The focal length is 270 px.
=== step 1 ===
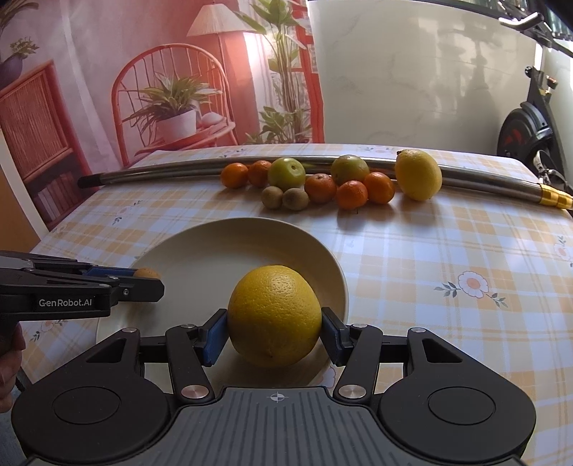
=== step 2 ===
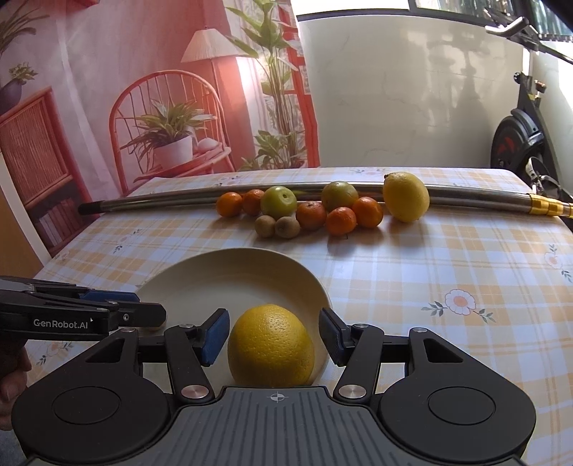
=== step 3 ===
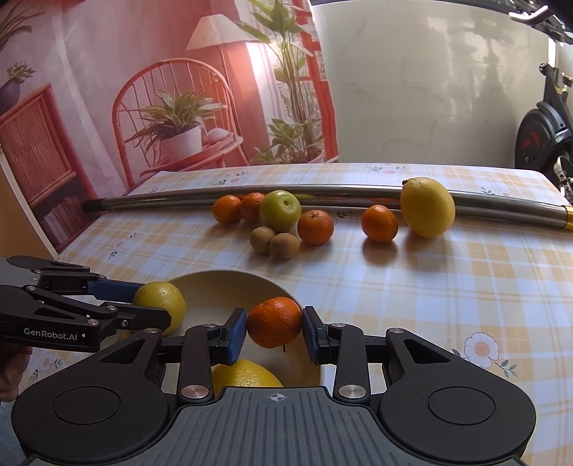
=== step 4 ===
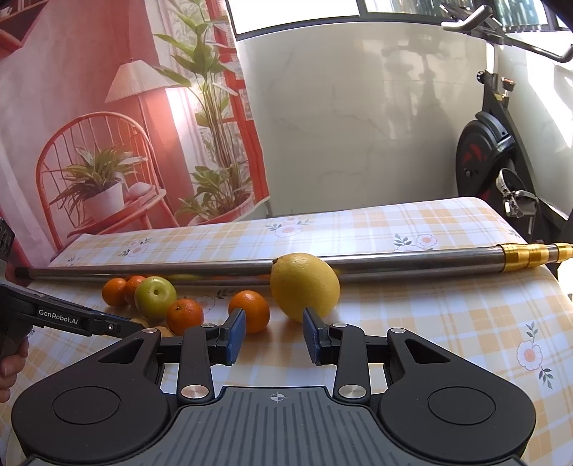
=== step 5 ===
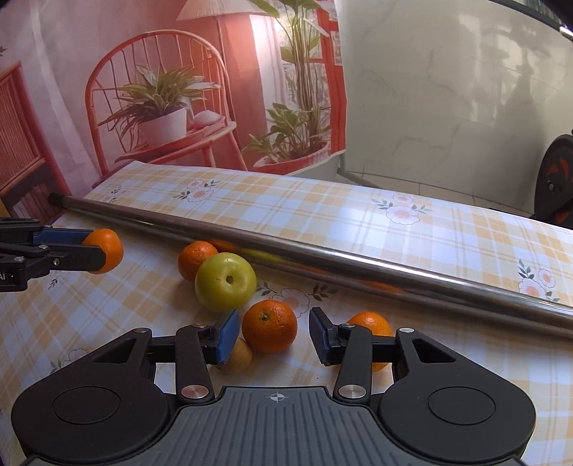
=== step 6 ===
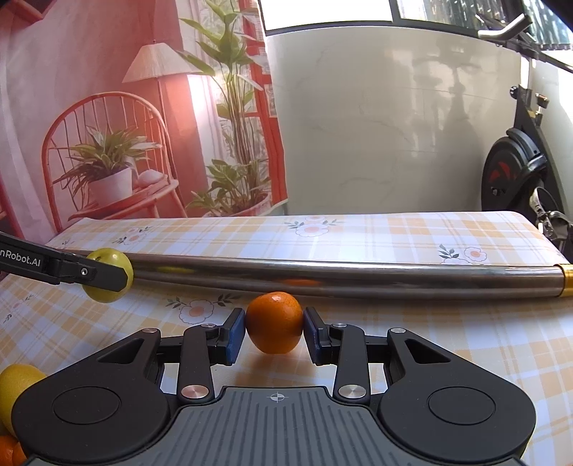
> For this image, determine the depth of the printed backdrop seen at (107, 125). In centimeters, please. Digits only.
59.4
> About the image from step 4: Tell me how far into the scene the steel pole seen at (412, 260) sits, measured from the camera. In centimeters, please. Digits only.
23.1
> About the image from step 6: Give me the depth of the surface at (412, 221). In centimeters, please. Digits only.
29.9
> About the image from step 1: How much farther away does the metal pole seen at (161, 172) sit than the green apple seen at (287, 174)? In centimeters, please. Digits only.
13.9
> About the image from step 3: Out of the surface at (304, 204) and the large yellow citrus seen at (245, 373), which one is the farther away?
surface at (304, 204)
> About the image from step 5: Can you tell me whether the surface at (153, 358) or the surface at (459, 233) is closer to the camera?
surface at (153, 358)
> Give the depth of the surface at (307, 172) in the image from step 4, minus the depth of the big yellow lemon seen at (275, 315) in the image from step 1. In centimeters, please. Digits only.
120.3
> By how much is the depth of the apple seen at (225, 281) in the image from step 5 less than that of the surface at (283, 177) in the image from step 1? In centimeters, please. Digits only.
12.4
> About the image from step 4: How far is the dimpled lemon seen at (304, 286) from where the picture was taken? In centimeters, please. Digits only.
20.6
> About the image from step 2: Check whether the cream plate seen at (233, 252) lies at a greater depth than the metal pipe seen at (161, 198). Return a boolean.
False
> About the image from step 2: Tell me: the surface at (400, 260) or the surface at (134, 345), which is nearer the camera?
surface at (134, 345)
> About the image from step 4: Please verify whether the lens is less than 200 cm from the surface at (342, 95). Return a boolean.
True
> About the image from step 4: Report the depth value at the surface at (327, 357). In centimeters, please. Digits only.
9.7
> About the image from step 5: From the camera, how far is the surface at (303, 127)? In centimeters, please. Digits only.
89.7
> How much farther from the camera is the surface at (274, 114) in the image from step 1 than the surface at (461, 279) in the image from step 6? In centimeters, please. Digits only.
82.7
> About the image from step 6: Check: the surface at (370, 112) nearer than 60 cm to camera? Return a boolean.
False
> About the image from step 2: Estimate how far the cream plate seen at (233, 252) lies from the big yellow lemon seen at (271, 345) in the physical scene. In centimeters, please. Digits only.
16.1
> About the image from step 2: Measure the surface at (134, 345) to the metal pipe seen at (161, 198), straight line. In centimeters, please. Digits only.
44.9
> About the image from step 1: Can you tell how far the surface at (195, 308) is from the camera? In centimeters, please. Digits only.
21.4
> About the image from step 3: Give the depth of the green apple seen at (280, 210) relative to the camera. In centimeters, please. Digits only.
28.5
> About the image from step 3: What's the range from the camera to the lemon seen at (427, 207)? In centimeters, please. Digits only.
21.8
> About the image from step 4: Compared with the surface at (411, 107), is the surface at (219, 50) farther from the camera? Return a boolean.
False
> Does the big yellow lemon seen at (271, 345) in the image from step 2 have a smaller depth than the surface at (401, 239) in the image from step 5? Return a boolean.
True
